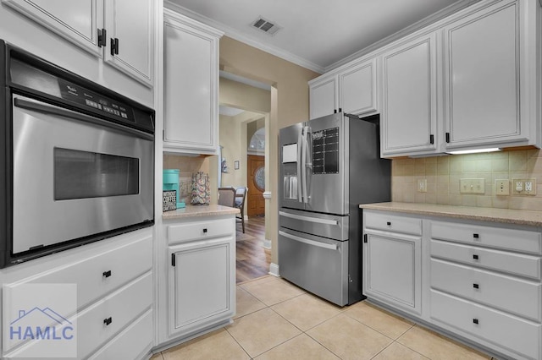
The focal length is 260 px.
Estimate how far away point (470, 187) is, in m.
2.205
